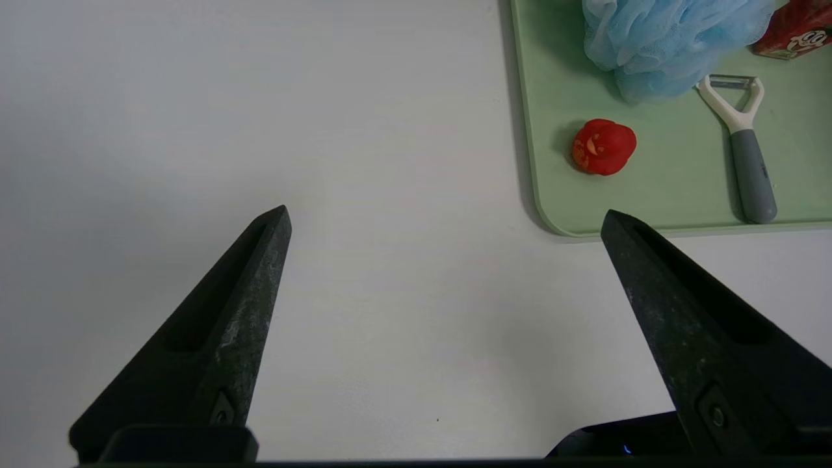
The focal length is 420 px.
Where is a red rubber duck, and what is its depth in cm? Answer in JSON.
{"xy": [605, 138], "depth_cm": 32.5}
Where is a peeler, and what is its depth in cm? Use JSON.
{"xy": [749, 166], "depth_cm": 36.4}
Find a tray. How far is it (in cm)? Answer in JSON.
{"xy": [674, 186], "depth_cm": 36.2}
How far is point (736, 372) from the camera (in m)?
0.072
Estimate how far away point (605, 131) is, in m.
0.327
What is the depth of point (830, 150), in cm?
40.8
